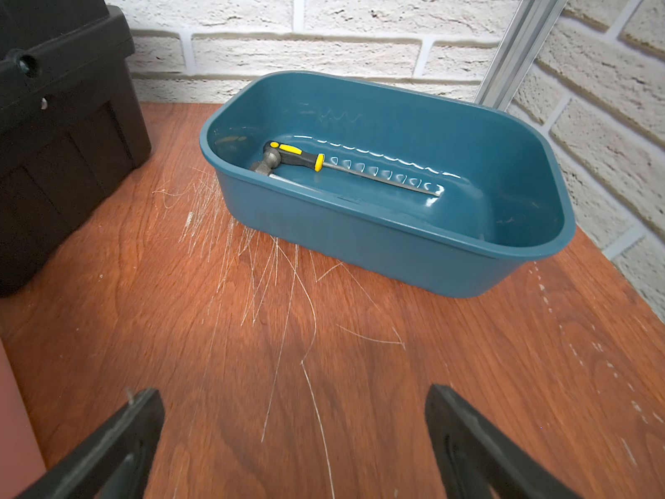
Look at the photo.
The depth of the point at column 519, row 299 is 22.7 cm.
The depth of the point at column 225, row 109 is 21.4 cm.
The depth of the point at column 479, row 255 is 16.6 cm.
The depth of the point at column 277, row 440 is 14.5 cm.
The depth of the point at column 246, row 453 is 13.9 cm.
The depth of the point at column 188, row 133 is 29.9 cm.
